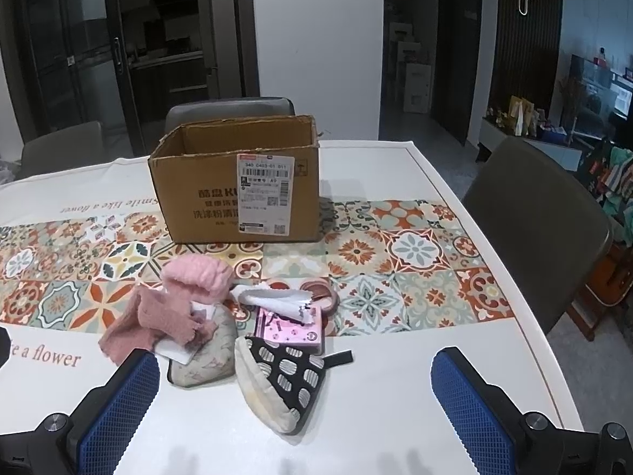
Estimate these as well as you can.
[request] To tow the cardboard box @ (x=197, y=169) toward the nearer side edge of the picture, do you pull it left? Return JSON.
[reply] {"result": "yes"}
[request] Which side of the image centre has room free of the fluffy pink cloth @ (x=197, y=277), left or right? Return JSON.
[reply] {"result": "right"}
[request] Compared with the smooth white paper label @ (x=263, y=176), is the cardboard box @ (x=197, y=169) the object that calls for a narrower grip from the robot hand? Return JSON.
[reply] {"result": "no"}
